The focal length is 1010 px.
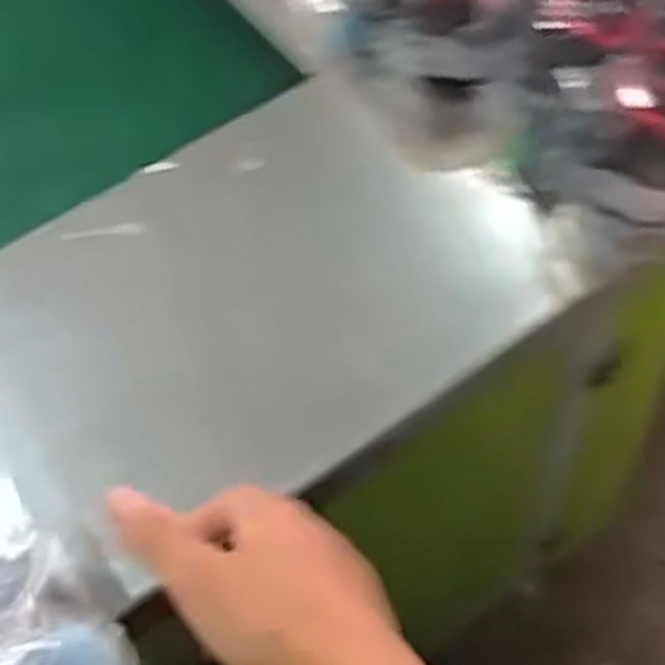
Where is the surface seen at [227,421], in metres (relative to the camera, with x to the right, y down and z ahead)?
(-0.057, 0.050, 0.560)

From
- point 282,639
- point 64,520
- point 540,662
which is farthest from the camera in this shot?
point 540,662

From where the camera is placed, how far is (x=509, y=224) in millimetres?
617

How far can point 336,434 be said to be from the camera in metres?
0.540

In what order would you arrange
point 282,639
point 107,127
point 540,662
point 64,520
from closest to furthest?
point 282,639, point 64,520, point 107,127, point 540,662

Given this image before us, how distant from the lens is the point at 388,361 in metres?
0.563

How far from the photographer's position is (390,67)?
687mm

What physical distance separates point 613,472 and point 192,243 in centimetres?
45.2

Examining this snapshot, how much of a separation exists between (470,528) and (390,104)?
17.14 inches

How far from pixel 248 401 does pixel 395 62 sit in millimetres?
264

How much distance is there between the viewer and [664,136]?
550 millimetres

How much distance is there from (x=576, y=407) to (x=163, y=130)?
380mm

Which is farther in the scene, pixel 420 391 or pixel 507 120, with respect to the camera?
pixel 507 120

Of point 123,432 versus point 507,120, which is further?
point 507,120

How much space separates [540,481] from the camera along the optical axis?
0.903m

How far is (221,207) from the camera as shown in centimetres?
63.9

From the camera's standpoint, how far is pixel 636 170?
21.86 inches

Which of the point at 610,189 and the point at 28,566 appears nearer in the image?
the point at 28,566

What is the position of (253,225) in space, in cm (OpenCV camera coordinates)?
(-4.8, -6.5, 63.4)

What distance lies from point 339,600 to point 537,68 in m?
0.377

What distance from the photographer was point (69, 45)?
781 mm

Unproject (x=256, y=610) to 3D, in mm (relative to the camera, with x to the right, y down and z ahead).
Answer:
(-29, 105, 382)

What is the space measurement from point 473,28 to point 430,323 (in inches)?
7.73
